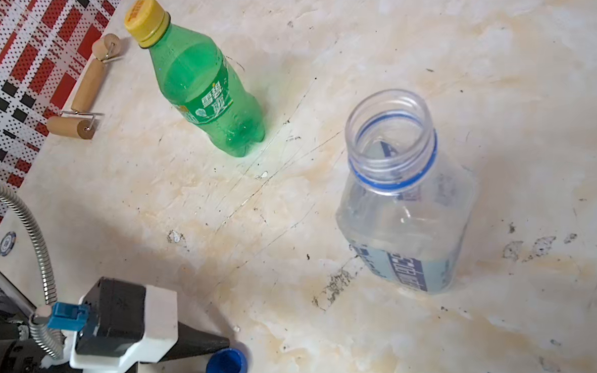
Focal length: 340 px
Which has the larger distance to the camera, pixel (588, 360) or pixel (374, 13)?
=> The farther one is pixel (374, 13).
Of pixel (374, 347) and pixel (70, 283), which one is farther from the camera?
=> Pixel (70, 283).
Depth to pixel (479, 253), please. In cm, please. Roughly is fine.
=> 25 cm.
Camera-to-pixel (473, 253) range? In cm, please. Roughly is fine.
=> 25 cm from the camera.
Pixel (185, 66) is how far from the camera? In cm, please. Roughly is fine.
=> Its depth is about 27 cm.
